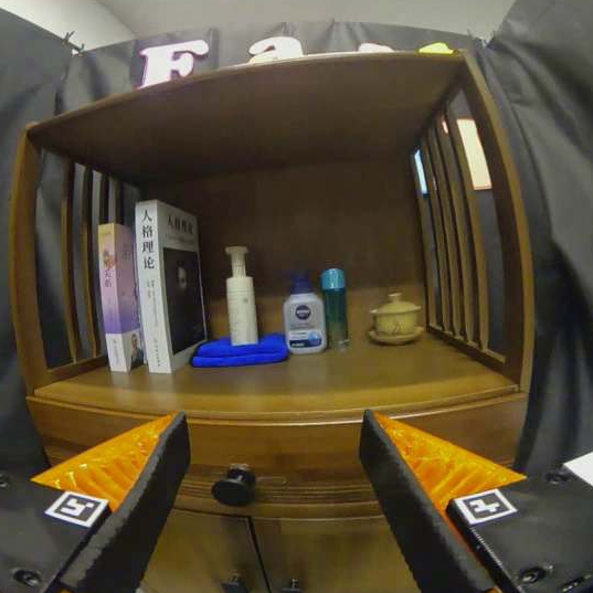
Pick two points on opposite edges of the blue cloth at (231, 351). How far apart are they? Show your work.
Physical size ≈ 13.1 cm
Endpoints: (195, 355), (286, 347)
Size in the image = √((286 − 195)² + (355 − 347)²) = 91 px
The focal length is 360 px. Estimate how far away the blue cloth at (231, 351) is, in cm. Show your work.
Depth = focal length × physical size / size in the image = 360 × 13.1 / 91 = 51.8 cm
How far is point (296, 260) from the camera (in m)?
0.657
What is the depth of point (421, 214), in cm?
60.6
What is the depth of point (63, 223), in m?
0.450
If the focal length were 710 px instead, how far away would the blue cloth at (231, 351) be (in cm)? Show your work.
Depth = focal length × physical size / size in the image = 710 × 13.1 / 91 = 102.2 cm
